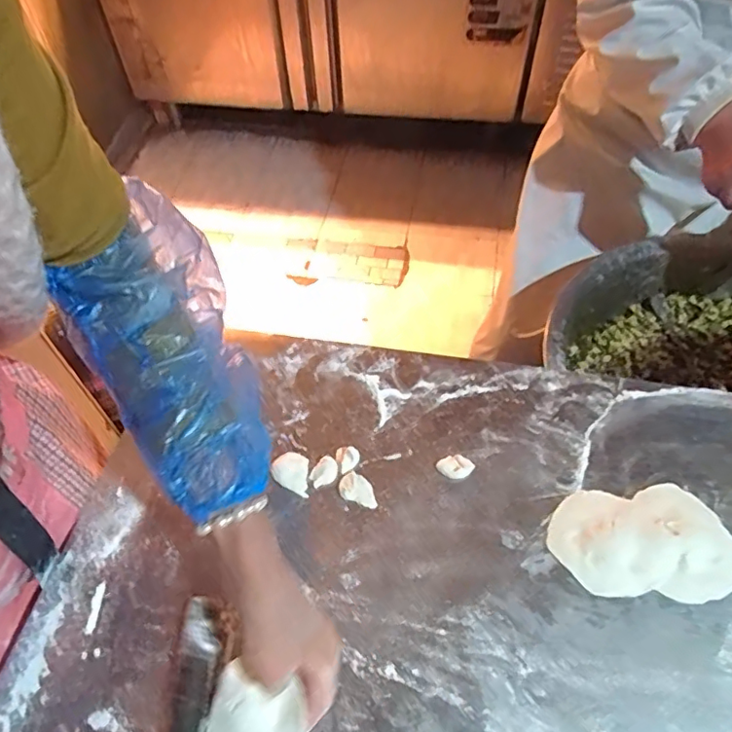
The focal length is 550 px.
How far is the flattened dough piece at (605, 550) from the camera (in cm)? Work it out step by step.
Opposite edges: (561, 501), (655, 588)
True size ~ 11.3 cm
Size in the image = sqrt((655 - 561)**2 + (588 - 501)**2) = 128 px
Depth = focal length * true size / size in the image = 550 * 11.3 / 128 = 48.6 cm
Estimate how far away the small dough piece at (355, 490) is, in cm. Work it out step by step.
Opposite edges: (338, 487), (377, 502)
True size ~ 4.1 cm
Size in the image = sqrt((377 - 338)**2 + (502 - 487)**2) = 42 px
Depth = focal length * true size / size in the image = 550 * 4.1 / 42 = 53.7 cm
